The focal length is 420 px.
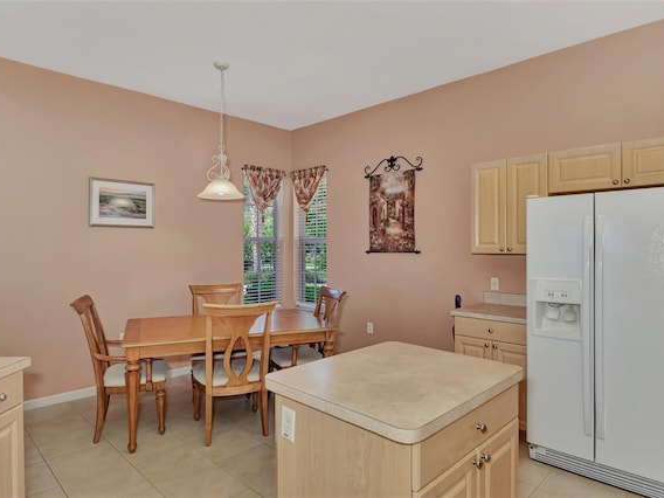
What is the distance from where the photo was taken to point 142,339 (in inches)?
111

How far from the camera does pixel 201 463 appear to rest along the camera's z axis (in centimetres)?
268

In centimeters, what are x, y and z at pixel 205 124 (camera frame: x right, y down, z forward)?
(-141, -138, 466)

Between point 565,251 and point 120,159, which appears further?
point 120,159

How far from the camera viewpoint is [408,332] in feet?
14.0

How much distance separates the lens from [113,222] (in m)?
3.99

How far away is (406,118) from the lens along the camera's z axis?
4.32 meters

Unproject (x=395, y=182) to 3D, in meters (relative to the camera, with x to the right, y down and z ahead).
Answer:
(0.66, -0.69, 4.42)

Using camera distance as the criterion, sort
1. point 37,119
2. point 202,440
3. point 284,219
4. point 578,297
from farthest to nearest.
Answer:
point 284,219, point 37,119, point 202,440, point 578,297

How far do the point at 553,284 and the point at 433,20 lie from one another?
1.90 m

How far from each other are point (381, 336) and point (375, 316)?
0.22m

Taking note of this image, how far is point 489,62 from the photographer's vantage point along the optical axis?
11.6ft

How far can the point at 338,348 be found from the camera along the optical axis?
4.96m

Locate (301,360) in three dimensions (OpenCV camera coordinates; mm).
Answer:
(-253, 908, 3431)

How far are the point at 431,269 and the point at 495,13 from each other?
219 cm

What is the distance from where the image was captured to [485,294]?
3.68 meters

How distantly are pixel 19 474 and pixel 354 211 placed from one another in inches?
145

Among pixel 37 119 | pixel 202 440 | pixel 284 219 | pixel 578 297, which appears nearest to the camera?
pixel 578 297

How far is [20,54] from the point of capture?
3.30 metres

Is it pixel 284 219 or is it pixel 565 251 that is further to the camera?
pixel 284 219

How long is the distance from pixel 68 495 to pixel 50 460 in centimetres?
51

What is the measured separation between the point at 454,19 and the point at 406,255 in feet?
7.18
